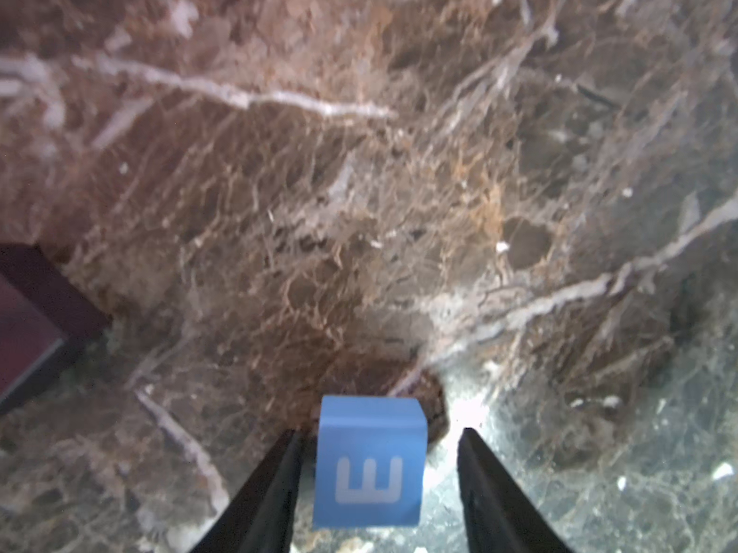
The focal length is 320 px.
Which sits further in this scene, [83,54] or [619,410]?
[619,410]

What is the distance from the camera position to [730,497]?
117 millimetres

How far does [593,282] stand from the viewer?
104mm

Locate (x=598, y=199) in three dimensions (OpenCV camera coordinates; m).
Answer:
(0.076, -0.024, 0.102)

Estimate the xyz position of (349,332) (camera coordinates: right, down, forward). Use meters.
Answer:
(-0.006, 0.016, 0.099)

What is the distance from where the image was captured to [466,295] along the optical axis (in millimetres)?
101

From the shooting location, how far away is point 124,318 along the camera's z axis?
0.307 feet

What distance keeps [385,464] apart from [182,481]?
0.207 ft

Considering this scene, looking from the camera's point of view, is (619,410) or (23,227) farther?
(619,410)

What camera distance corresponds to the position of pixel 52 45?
0.085 metres

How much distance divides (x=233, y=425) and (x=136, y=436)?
0.090ft

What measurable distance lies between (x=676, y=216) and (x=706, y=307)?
33mm

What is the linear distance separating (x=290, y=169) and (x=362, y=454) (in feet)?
0.255

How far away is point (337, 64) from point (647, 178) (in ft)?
0.349

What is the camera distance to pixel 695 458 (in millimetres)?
114

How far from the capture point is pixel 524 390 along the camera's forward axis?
106 millimetres

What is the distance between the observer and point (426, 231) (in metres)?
0.098

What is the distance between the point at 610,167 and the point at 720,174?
0.136ft

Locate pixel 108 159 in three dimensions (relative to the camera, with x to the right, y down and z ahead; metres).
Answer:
(-0.072, -0.030, 0.089)

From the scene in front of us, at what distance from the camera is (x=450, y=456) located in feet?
0.349
